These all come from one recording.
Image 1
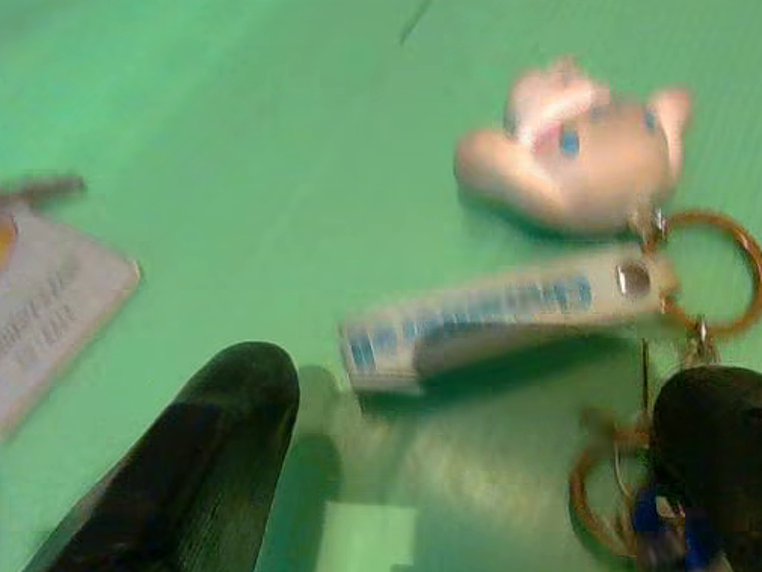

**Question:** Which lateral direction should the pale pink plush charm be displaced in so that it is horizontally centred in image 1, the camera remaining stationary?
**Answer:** left

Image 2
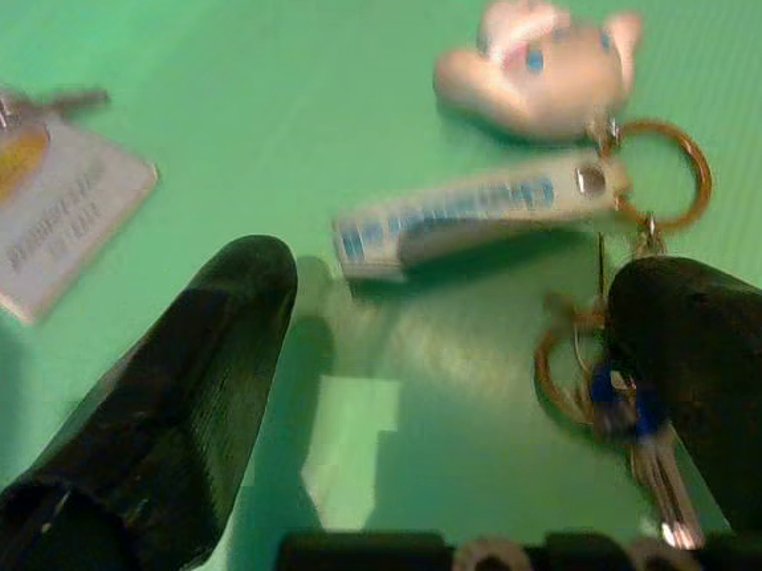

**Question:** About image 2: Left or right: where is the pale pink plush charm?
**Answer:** right

